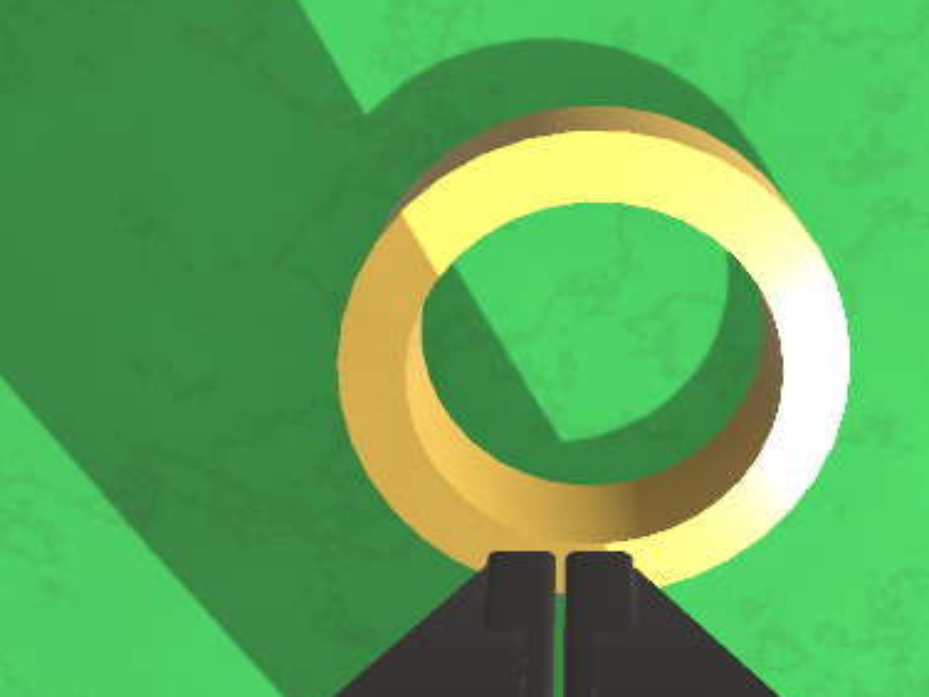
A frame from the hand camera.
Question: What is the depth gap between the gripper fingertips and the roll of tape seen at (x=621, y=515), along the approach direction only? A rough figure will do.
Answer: 12 centimeters

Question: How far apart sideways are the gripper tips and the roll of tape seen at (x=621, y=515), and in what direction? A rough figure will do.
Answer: right 1 centimeter

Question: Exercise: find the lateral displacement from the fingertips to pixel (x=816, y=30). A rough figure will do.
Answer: right 5 centimeters

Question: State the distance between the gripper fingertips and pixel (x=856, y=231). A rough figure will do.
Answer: 15 centimeters

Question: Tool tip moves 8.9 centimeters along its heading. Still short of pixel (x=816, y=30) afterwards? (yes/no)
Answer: yes

